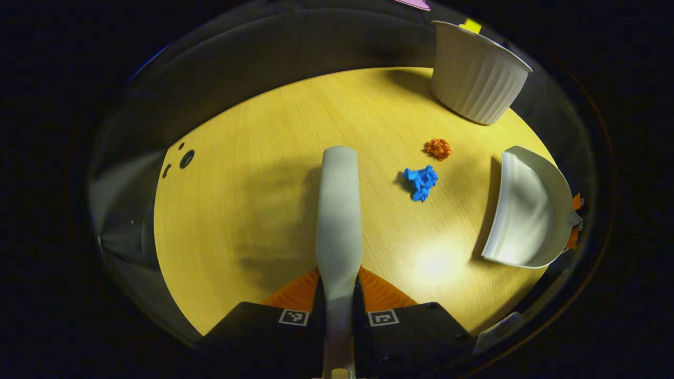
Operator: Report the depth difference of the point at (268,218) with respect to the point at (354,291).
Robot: about 9.4cm
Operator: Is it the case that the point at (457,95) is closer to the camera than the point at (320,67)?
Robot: yep
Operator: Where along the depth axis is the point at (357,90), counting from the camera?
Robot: about 26.1cm
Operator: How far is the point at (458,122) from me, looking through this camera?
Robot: about 22.3cm
